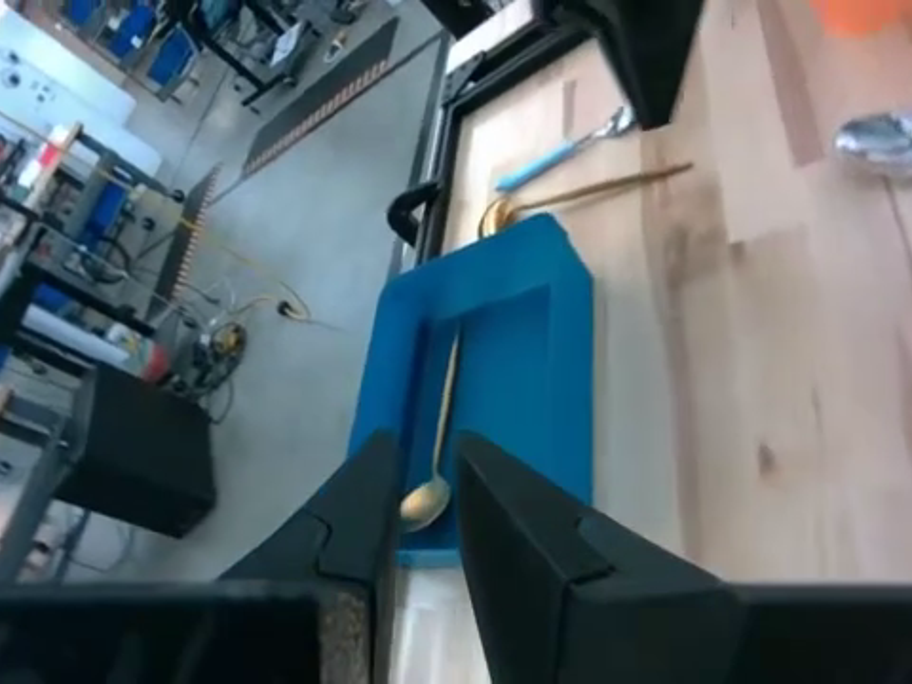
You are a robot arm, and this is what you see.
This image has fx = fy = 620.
The spoon at <907, 145> is located 39.9 centimetres from the end effector's fingertips.
The forward offset of the blue rectangular bin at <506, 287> from the gripper's fingertips along the gripper's pointing direction is 42.5 centimetres.
